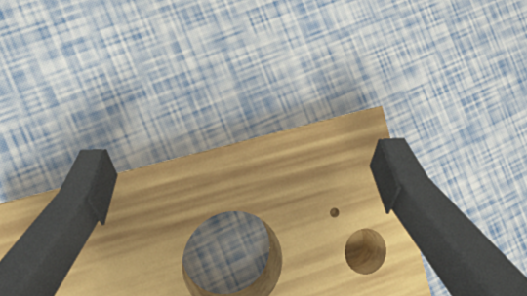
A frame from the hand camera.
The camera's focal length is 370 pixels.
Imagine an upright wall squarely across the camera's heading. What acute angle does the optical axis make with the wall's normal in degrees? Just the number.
77
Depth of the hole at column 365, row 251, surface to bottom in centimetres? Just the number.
2.3
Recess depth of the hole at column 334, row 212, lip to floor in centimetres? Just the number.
0.4
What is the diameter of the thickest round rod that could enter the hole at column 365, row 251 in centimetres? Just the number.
2.2
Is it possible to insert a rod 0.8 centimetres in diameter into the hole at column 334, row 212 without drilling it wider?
no
